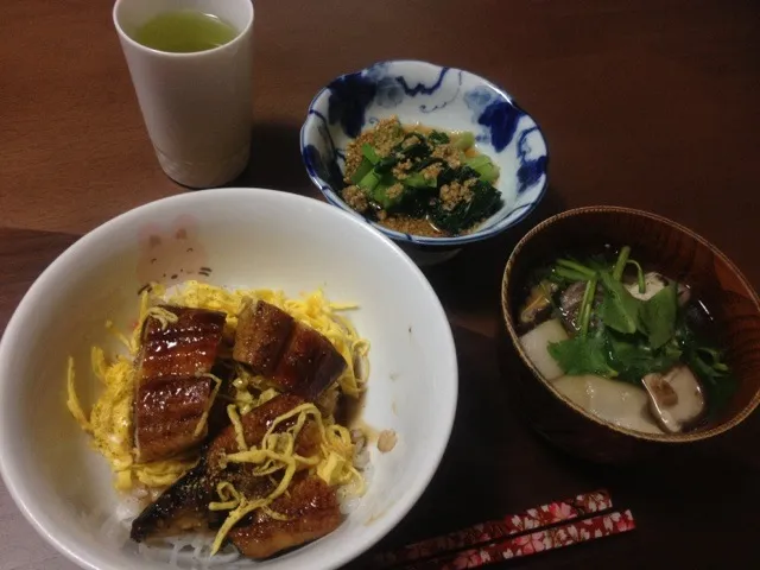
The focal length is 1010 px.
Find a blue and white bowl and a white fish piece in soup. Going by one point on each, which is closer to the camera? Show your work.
Blue and white bowl: pixel (431, 111), depth ≈ 54.3 cm
White fish piece in soup: pixel (609, 400), depth ≈ 41.3 cm
Compare the depths: 41.3 < 54.3
Answer: white fish piece in soup
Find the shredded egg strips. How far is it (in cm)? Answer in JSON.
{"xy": [271, 448], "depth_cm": 38.1}
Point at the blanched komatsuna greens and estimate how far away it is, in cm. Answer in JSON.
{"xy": [420, 178], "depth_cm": 49.6}
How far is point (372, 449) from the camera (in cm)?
41.0
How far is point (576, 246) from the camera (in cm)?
45.0
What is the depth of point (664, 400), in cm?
41.6
